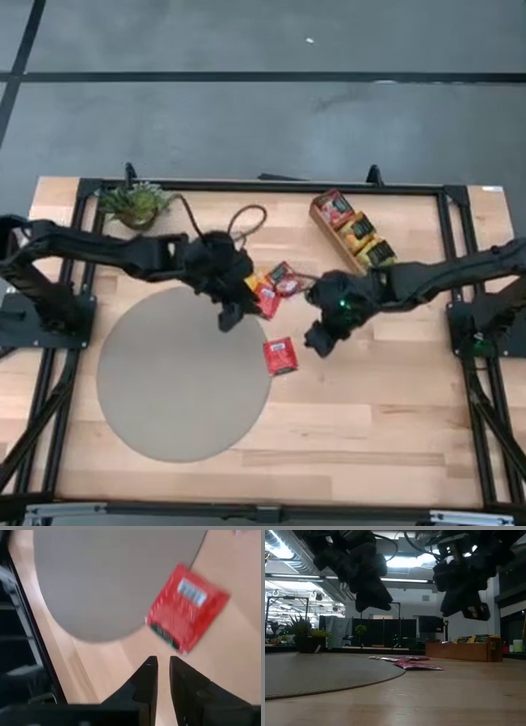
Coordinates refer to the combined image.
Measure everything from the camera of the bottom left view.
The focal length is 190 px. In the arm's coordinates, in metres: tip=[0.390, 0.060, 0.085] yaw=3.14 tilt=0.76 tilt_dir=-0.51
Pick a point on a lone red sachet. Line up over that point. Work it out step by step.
Lone red sachet: pixel (188, 607)
Where the gripper would land: (219, 654)
Error right in the image ≈ -0.029 m
Error up in the image ≈ 0.045 m
Image right, in the arm's axes = (cos(yaw), sin(yaw)) = (cos(3.14), sin(3.14)) = (-1.000, 0.002)
Image up, in the arm's axes = (-sin(yaw), cos(yaw)) = (-0.002, -1.000)
Move = error right × image right + error up × image up = -0.029 × (-1.000, 0.002) + 0.045 × (-0.002, -1.000) = (0.029, -0.045) m
Goal = tip + move = (0.390, 0.060) + (0.029, -0.045) = (0.419, 0.015) m
Distance to move = √(0.029² + (-0.045)²) = 0.054 m
Lined up to begin with (within 0.02 m)? 0.054 ≥ 0.02, so no
